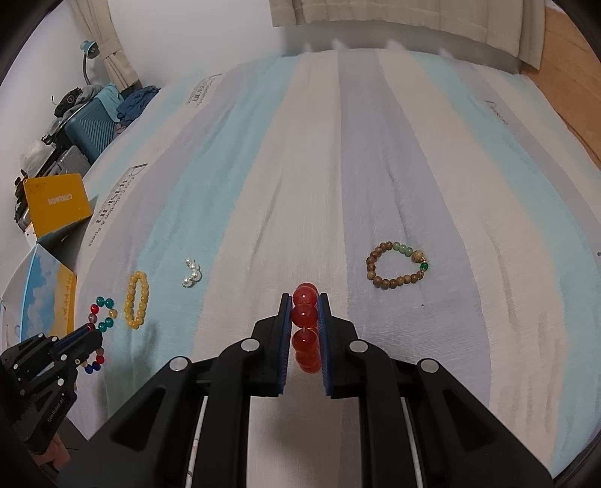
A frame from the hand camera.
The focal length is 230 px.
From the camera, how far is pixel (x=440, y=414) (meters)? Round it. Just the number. 0.04
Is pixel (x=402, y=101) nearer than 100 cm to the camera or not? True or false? True
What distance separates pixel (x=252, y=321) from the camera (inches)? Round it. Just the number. 8
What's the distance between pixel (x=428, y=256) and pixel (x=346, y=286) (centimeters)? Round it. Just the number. 9
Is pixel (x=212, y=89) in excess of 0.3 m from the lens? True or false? True
